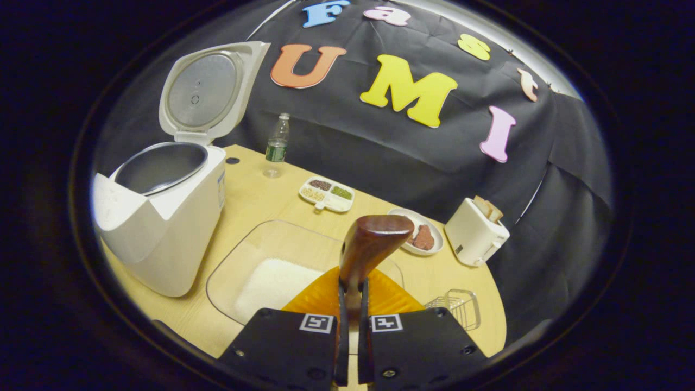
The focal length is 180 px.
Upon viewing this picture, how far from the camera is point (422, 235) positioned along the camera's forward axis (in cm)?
46.9

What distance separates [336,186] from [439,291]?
46.4cm

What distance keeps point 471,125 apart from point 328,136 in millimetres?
643

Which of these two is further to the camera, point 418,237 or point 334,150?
point 334,150

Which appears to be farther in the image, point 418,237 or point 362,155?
point 362,155

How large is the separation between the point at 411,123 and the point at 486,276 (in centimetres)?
69.7

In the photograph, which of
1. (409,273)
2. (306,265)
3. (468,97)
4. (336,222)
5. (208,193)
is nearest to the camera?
(208,193)

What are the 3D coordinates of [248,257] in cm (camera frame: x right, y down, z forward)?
(-17.1, 11.1, 24.8)

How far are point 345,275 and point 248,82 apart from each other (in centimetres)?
33.3

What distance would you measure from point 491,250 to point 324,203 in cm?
51.1

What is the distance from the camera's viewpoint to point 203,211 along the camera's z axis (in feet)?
0.622

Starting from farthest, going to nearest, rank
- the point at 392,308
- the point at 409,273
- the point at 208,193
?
the point at 409,273 → the point at 208,193 → the point at 392,308

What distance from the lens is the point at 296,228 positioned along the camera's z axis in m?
0.364

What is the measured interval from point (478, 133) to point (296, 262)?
0.870 meters

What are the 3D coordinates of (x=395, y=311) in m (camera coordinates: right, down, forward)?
(0.026, 0.071, 0.076)

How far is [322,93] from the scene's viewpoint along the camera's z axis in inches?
23.70

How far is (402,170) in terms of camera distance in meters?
0.709

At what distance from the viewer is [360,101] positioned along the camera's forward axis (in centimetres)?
61.0

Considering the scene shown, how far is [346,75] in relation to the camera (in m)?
0.557

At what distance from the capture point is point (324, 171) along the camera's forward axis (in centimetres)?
75.7

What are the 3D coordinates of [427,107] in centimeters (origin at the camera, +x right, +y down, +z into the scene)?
(32.6, -43.6, 58.2)

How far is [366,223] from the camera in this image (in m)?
0.082
